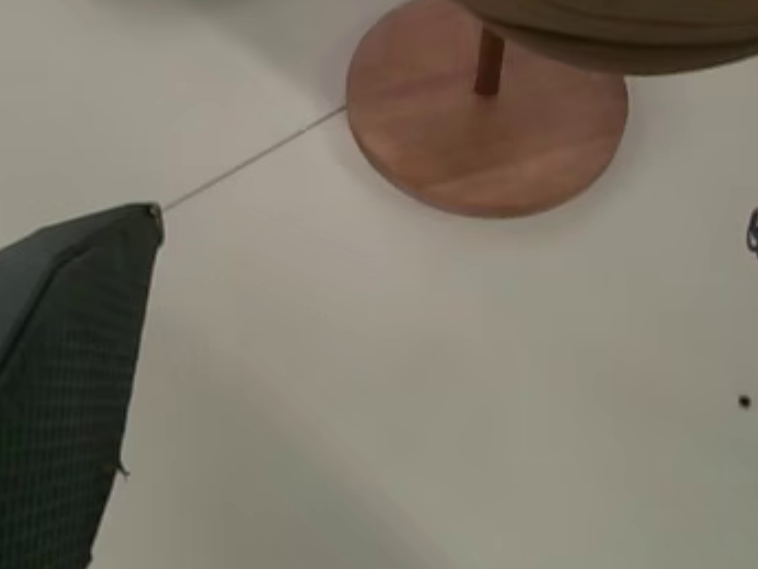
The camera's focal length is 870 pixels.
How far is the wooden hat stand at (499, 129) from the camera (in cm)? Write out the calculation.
True size ≈ 13.0 cm
Opposite edges: (351, 63), (600, 174)
Size in the image = √((600 − 351)² + (174 − 63)²) = 273 px
Distance = focal length × true size / size in the image = 870 × 13.0 / 273 = 41.4 cm
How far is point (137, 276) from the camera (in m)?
0.095
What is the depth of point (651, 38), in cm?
23.7
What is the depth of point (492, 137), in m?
0.405
